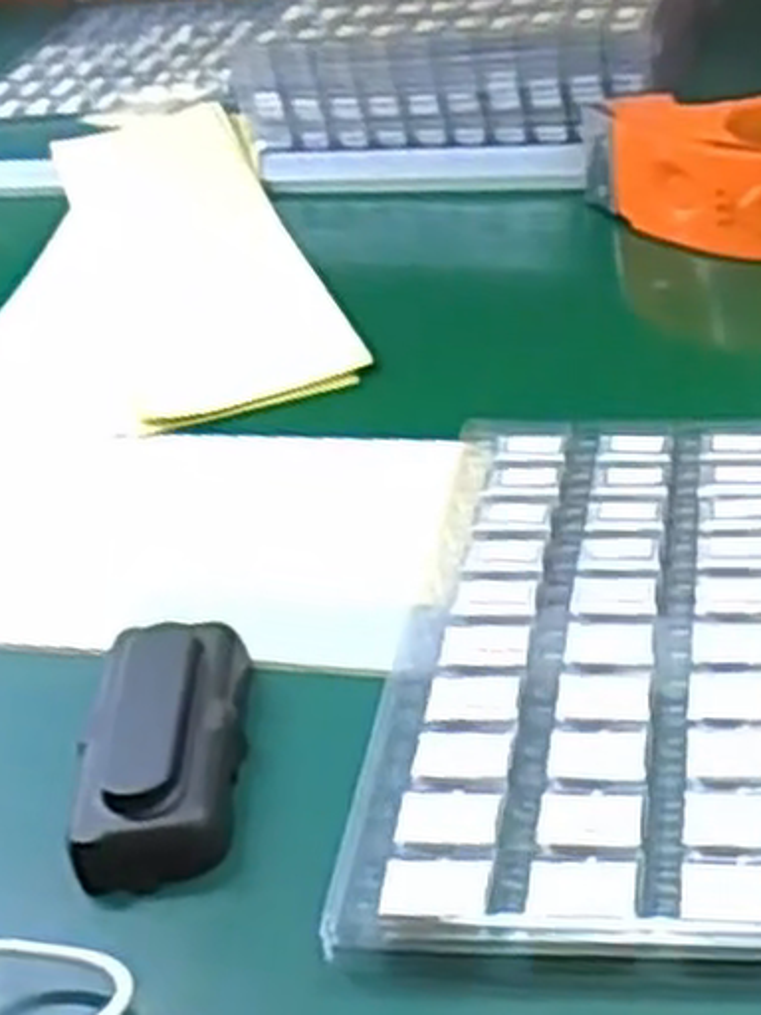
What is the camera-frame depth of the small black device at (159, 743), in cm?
49.2
